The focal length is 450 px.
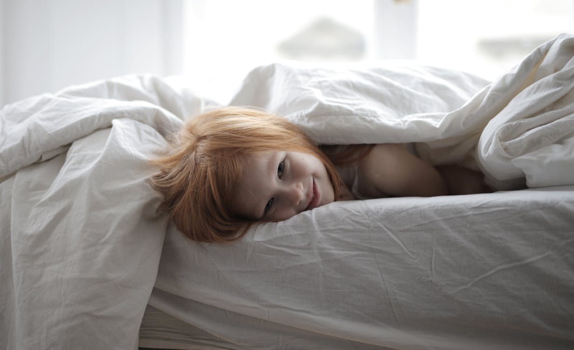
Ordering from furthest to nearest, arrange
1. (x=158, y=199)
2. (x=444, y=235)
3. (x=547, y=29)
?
1. (x=547, y=29)
2. (x=158, y=199)
3. (x=444, y=235)

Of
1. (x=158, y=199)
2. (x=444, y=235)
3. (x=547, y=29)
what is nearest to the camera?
(x=444, y=235)

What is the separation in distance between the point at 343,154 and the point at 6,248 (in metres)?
0.57

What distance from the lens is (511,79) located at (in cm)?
69

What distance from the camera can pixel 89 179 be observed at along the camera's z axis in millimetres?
656

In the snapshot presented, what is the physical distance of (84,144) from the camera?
2.42 ft

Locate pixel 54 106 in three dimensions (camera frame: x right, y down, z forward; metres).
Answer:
(-0.43, -0.13, 0.83)

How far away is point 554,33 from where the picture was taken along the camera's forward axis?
1667 millimetres

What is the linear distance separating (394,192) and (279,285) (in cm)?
33

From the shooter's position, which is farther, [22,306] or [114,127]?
[114,127]

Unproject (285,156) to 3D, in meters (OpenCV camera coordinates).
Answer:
(0.00, -0.03, 0.76)

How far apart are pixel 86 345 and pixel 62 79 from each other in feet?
4.61

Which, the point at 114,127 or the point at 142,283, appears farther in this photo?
the point at 114,127

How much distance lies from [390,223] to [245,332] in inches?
10.0

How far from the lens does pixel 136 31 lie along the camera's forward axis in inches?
68.8

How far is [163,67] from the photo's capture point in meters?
1.81

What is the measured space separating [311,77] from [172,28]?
1.12m

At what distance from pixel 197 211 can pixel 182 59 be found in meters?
1.24

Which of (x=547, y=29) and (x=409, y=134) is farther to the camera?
(x=547, y=29)

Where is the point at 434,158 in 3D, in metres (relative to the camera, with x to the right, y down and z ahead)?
(0.28, -0.03, 0.86)

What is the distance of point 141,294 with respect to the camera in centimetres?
61

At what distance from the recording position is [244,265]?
63 cm

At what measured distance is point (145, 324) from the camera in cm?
69
